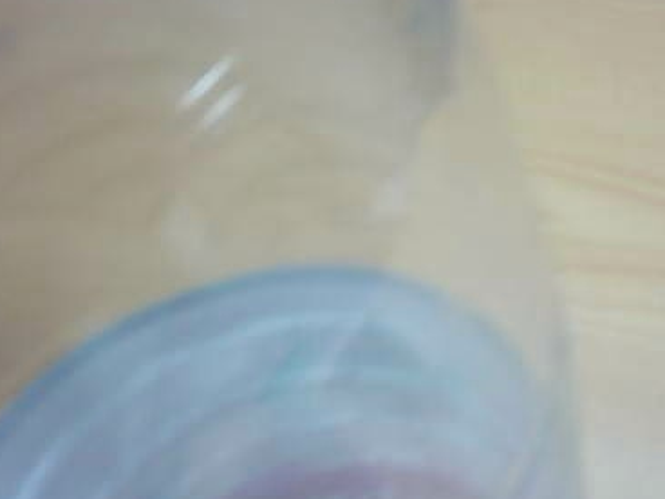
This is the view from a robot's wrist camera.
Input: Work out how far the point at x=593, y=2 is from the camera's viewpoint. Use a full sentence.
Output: In camera coordinates, the point at x=593, y=2 has a depth of 39.7 centimeters.
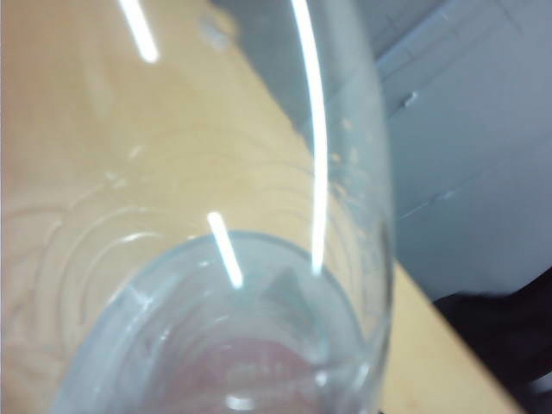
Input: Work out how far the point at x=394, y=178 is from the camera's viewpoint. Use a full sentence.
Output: In camera coordinates, the point at x=394, y=178 has a depth of 175.7 centimeters.
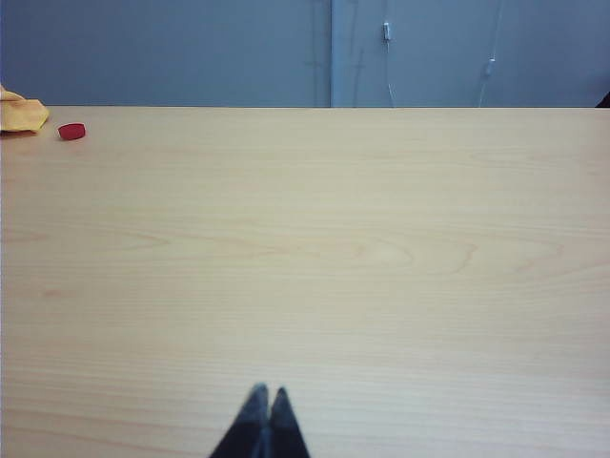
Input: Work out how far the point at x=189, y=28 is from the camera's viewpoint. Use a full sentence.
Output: In camera coordinates, the point at x=189, y=28 has a depth of 174.2 centimeters.
